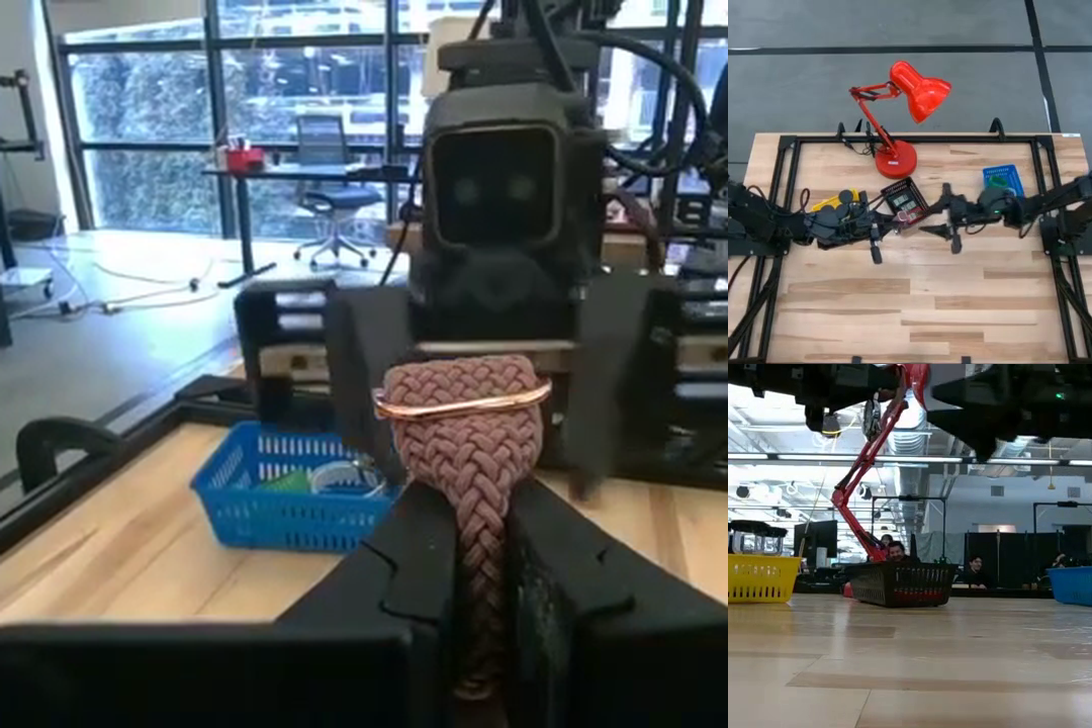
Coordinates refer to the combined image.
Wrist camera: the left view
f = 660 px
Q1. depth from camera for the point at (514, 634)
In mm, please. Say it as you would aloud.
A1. seventy-eight millimetres

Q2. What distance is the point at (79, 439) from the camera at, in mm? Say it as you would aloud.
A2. six hundred sixteen millimetres

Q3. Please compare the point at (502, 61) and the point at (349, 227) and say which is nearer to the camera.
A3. the point at (502, 61)

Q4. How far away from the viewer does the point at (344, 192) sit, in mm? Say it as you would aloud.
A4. four thousand eight hundred thirty-five millimetres

